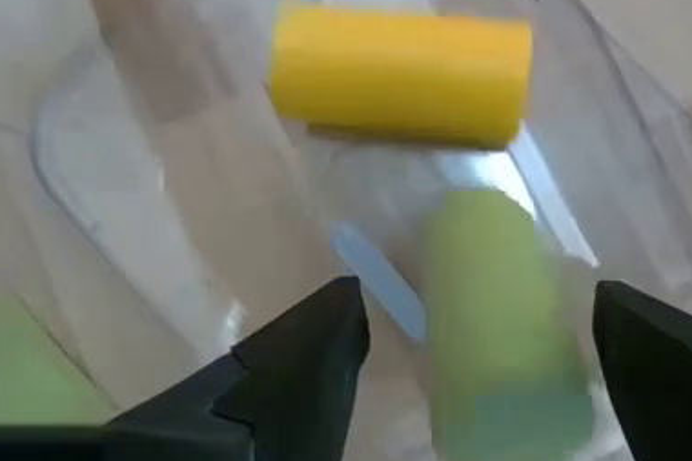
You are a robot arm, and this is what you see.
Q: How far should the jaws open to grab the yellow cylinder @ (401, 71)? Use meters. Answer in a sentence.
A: The true width of the yellow cylinder @ (401, 71) is 0.033 m.
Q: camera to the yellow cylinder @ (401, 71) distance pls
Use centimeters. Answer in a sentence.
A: The depth of the yellow cylinder @ (401, 71) is 14.4 cm.
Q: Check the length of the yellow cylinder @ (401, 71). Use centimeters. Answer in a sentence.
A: Judging from the image, the yellow cylinder @ (401, 71) is about 6.3 cm long.
